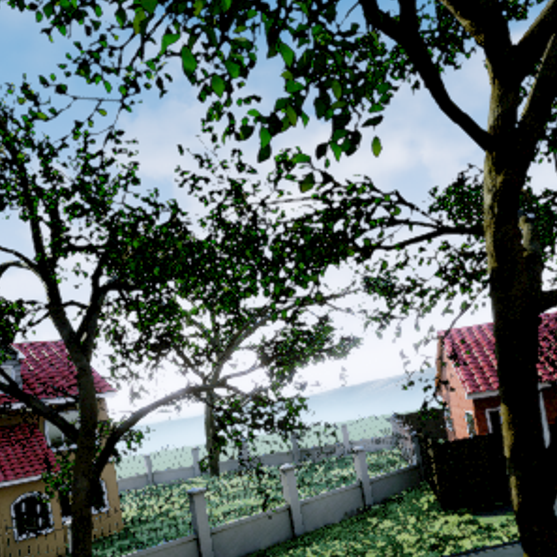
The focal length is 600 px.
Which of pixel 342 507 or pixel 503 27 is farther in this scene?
pixel 342 507

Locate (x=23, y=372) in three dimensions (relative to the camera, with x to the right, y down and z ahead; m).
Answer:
(-11.22, 4.44, 28.20)

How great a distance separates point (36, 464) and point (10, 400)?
10.3 feet

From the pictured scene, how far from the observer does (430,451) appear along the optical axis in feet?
70.1

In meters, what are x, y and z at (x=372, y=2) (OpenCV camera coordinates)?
(0.97, -2.64, 6.21)

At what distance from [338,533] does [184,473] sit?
27.3 meters

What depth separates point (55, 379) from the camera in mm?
28088

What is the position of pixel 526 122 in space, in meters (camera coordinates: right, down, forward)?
(2.55, -1.55, 6.11)

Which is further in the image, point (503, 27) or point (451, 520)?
point (451, 520)

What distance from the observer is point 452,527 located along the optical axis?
57.7 feet

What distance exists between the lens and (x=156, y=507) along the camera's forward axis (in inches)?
1275

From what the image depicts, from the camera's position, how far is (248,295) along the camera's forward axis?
8031mm

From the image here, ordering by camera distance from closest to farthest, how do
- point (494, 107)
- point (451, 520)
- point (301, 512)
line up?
point (494, 107) → point (451, 520) → point (301, 512)

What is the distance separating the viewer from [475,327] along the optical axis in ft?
99.8

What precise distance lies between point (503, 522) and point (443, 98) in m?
15.5

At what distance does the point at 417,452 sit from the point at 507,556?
11075 mm

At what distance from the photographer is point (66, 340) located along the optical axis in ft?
51.0

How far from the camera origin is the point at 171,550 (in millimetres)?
17721

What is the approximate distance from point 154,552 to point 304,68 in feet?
54.5

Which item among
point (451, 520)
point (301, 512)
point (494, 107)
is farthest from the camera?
point (301, 512)

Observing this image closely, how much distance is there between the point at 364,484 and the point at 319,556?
603 cm

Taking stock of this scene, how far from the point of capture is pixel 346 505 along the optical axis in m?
22.1

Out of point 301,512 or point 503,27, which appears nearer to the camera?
point 503,27
